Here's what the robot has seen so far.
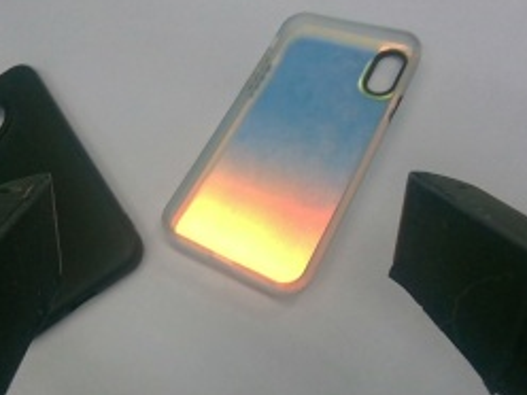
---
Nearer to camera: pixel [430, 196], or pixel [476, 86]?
Pixel [430, 196]
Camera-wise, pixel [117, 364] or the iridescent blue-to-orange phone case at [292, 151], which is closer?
Pixel [117, 364]
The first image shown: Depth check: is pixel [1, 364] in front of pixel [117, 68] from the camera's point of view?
Yes
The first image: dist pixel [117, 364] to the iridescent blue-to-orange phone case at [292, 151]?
128 millimetres
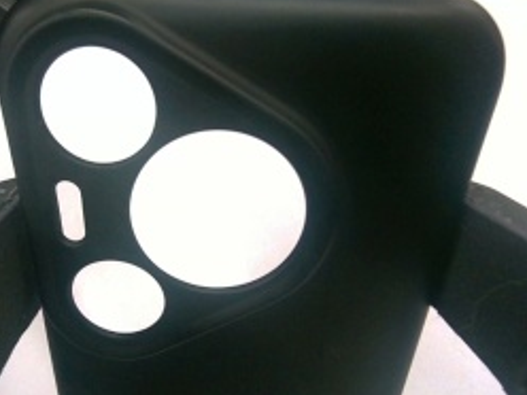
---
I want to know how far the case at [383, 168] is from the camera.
71 millimetres
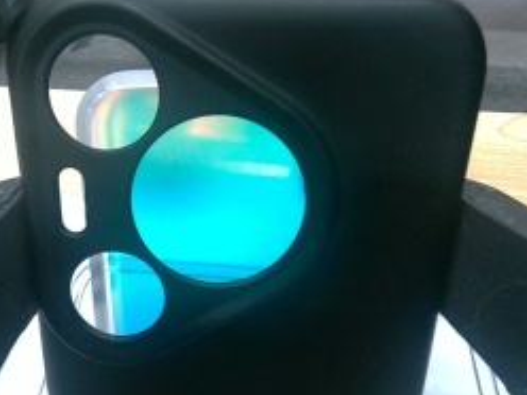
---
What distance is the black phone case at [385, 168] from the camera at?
84 millimetres
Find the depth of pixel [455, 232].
90 millimetres
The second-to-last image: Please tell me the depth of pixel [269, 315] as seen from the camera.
79 millimetres
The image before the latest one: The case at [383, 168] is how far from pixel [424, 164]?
6 millimetres
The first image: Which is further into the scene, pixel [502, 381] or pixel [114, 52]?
Pixel [114, 52]
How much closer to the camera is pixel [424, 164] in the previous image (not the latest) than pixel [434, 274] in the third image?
20 millimetres
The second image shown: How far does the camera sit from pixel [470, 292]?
83 millimetres
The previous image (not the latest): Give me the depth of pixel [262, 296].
78 millimetres
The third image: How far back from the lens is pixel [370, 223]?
87 millimetres
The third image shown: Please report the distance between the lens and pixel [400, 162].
84 millimetres
